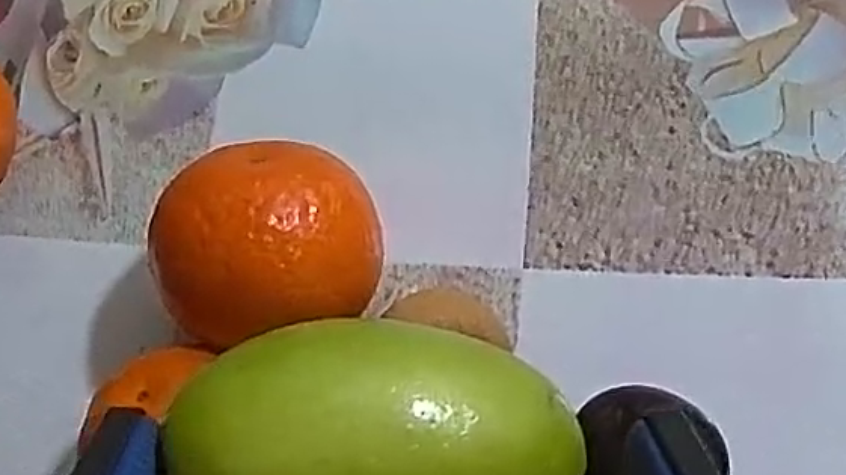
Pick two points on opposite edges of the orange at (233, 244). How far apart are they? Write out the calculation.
Physical span ≈ 3.8 cm
Endpoints: (151, 265), (375, 210)
Apparent span = √((375 − 151)² + (265 − 210)²) = 231 px
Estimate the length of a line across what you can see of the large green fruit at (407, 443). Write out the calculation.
Physical span ≈ 5.2 cm
Endpoints: (167, 473), (576, 422)
Apparent span = √((576 − 167)² + (473 − 422)²) = 412 px
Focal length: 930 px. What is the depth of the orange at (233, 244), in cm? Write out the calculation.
Depth = focal length × physical span / apparent span = 930 × 3.8 / 231 = 15.3 cm
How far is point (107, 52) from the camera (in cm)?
20.6
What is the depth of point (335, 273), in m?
0.147
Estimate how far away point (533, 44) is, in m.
0.184
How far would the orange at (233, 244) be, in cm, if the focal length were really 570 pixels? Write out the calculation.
Depth = focal length × physical span / apparent span = 570 × 3.8 / 231 = 9.4 cm
